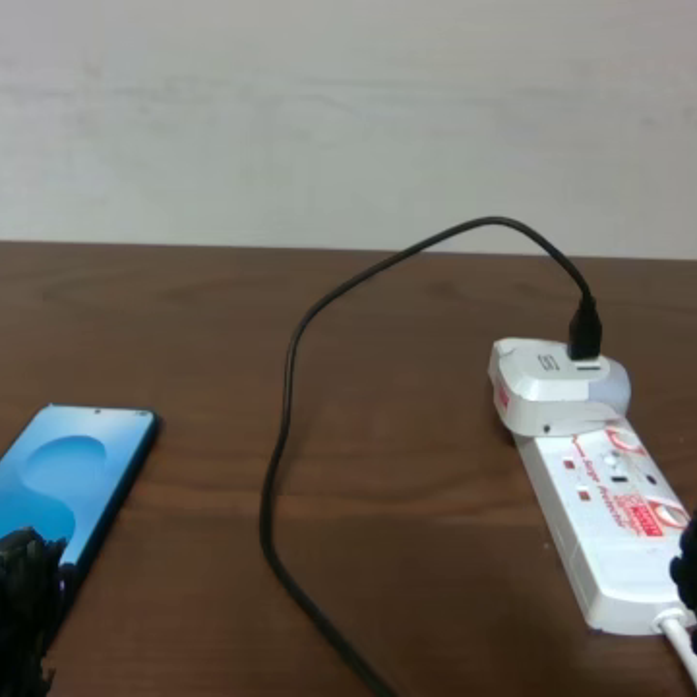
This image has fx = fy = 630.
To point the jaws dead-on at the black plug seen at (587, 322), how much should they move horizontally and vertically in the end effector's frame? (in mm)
Right: 129 mm, then down: 58 mm
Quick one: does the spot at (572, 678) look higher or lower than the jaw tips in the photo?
Lower
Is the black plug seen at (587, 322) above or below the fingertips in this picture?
Above
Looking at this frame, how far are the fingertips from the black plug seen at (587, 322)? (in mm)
281 mm
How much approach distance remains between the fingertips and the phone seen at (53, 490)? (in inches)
7.1 in
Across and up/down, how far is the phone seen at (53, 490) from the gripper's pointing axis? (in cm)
Left: 14.8 cm, then down: 12.4 cm
